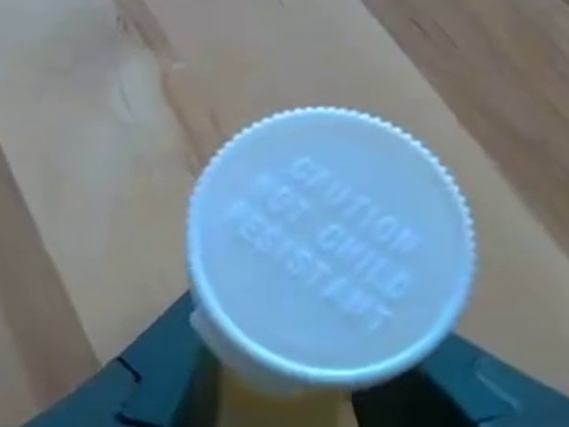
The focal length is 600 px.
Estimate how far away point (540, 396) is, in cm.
6.5
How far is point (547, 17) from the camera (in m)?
0.138
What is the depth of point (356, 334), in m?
0.057
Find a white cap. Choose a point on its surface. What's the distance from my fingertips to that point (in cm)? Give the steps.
Where the fingertips would meet: at (289, 304), depth ~ 10.9 cm
White cap: at (332, 256), depth ~ 5.9 cm
Forward = object depth - fingertip depth = 5.9 - 10.9 = -5.0 cm
Right of the fingertips ~ -0.1 cm
Down from the fingertips ~ -1.3 cm
Straight-line distance = sqrt(forward**2 + right**2 + down**2) = sqrt((-5.0)**2 + (-0.1)**2 + (-1.3)**2) = 5.2 cm
